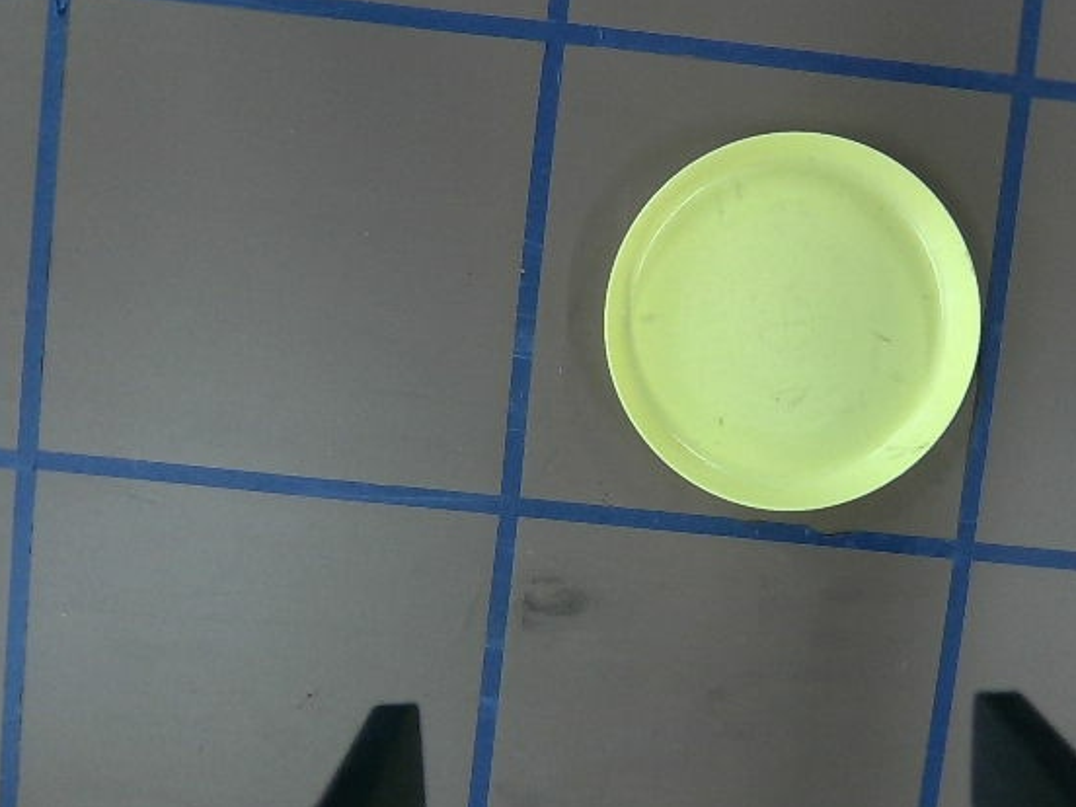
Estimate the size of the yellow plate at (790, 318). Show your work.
Actual span ≈ 18.6 cm
Edge pixels: (792, 133), (792, 511)
Span in pixels = 511 − 133 = 378 px
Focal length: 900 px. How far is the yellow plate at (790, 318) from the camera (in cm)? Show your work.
Distance = focal length × actual span / span in pixels = 900 × 18.6 / 378 = 44.3 cm
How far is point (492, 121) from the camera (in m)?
0.45
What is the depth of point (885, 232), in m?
0.45
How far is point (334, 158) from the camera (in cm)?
44.6
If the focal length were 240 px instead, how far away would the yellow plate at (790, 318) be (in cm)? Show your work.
Distance = focal length × actual span / span in pixels = 240 × 18.6 / 378 = 11.8 cm
